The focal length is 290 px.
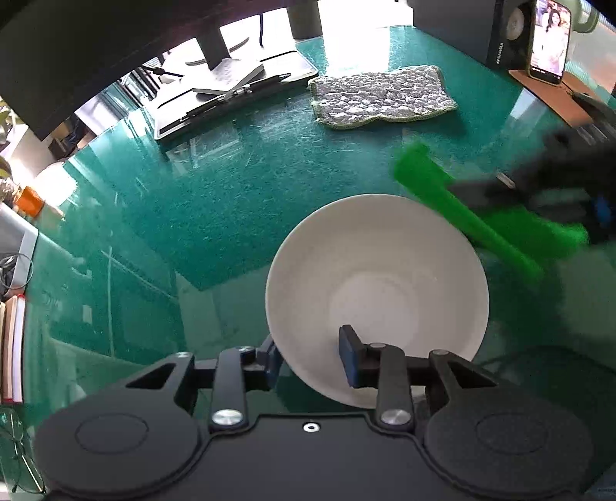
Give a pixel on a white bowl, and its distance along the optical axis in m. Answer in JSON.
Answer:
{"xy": [377, 285], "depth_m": 0.136}

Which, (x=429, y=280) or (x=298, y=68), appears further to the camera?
(x=298, y=68)

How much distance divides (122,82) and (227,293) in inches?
82.32

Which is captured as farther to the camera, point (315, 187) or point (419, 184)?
point (315, 187)

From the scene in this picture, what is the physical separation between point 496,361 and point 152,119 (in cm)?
49.8

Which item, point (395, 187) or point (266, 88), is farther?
point (266, 88)

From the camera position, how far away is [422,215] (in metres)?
0.128

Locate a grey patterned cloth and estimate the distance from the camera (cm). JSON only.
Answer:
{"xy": [381, 96], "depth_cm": 26.8}

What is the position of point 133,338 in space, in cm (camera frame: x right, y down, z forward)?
(-15.0, 6.1, 19.9)

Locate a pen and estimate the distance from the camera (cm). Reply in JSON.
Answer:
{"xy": [231, 93], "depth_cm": 29.2}

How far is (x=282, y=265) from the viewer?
0.131 m

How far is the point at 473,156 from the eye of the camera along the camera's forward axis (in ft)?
0.738

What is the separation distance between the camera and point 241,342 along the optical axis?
0.186 meters

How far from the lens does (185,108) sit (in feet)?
1.007

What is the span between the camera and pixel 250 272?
0.680 feet

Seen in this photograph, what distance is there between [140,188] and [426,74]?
36.0 centimetres

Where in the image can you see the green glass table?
[216, 200]

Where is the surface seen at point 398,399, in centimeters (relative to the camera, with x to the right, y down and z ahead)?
(2.2, 3.5, 6.6)

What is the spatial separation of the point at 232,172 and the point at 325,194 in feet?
0.319

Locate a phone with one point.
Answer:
(549, 39)

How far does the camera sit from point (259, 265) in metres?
0.208

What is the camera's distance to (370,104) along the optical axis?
26.1cm
